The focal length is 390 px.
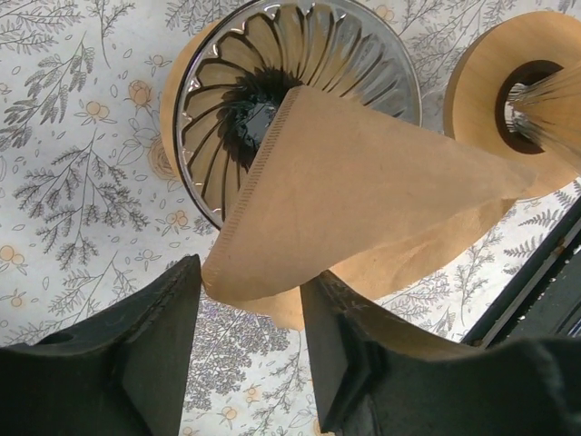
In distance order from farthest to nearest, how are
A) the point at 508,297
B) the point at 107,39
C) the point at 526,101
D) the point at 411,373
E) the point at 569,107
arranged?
the point at 508,297 → the point at 107,39 → the point at 526,101 → the point at 569,107 → the point at 411,373

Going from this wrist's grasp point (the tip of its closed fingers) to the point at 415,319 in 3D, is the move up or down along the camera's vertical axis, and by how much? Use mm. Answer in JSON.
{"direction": "down", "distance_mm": 79}

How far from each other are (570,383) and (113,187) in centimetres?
32.6

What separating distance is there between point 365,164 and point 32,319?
1.044 feet

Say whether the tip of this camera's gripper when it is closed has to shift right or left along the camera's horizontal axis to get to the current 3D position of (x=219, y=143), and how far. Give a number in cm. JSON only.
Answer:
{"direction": "left", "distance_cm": 2.3}

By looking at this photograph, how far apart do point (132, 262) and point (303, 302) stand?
0.735ft

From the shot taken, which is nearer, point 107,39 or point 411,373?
point 411,373

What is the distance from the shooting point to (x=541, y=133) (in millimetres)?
250

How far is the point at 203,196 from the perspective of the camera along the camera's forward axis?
0.544ft

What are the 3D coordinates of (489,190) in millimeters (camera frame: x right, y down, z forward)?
(64, -9, 133)

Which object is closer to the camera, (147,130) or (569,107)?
(569,107)

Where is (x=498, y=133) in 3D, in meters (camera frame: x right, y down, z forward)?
(0.137, -0.056, 0.271)

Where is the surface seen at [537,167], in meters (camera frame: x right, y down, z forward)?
(0.169, -0.034, 0.281)

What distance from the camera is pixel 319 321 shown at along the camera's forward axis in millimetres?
114

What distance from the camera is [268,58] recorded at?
7.20 inches

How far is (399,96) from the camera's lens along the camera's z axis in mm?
180

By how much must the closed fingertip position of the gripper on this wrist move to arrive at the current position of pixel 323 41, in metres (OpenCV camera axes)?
(0.030, -0.098, 0.025)

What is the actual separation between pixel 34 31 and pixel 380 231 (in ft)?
0.998

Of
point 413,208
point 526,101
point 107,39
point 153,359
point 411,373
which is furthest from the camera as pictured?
point 107,39

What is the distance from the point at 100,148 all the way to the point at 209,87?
183mm

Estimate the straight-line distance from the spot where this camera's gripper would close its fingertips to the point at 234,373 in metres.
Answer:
0.250

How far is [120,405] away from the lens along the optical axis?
0.063 meters

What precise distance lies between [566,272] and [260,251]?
0.409 m

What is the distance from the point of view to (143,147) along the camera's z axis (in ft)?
1.016

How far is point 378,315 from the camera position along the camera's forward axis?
9.2cm

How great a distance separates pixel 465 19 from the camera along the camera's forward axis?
0.353 metres

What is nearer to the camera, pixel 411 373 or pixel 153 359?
pixel 411 373
